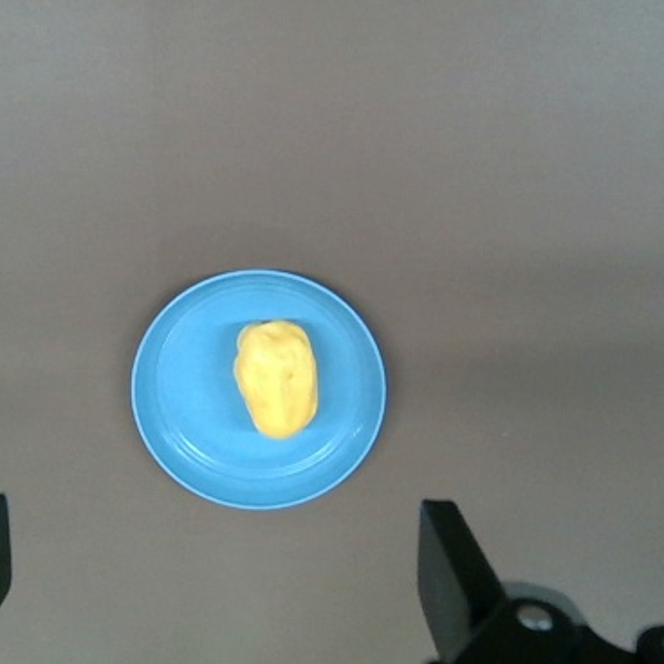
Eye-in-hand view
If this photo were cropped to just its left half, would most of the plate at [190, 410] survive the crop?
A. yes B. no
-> A. yes
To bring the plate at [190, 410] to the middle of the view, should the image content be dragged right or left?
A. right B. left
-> A. right
